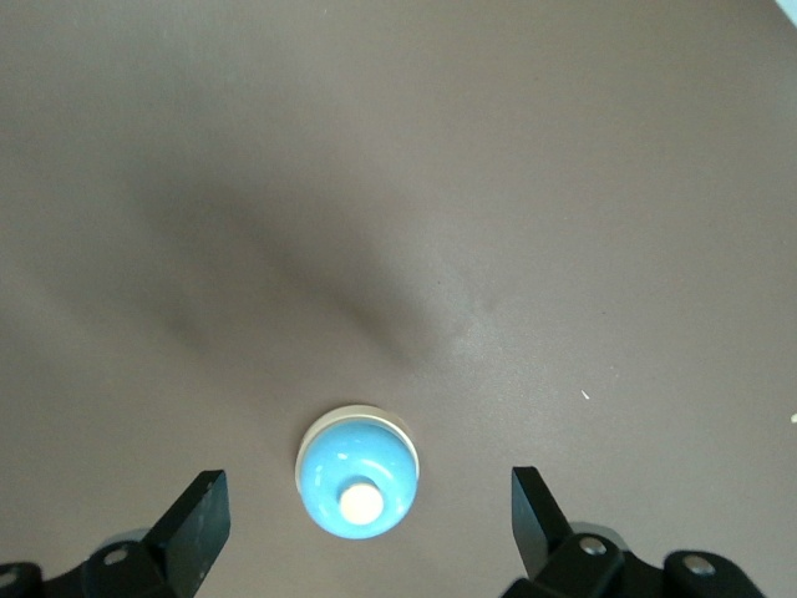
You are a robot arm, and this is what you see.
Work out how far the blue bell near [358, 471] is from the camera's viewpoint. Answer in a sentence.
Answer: The distance from the camera to the blue bell near [358, 471] is 22.2 centimetres.
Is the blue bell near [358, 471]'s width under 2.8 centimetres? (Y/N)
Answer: N
